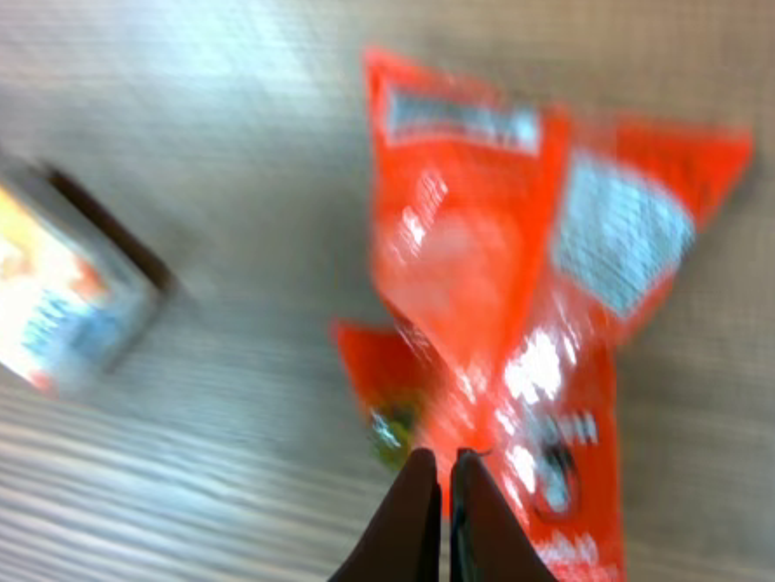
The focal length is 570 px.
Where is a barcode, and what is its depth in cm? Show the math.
Position in the image: (424, 117)
Opposite edges: (388, 114), (540, 134)
Apparent span = sqrt((540 - 388)**2 + (134 - 114)**2) = 153 px
Actual span ~ 4.2 cm
Distance = focal length * actual span / apparent span = 570 * 4.2 / 153 = 15.6 cm
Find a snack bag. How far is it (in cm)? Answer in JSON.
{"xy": [14, 267], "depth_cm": 18.4}
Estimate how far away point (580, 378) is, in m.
0.142
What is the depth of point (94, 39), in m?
0.207
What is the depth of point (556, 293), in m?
0.141
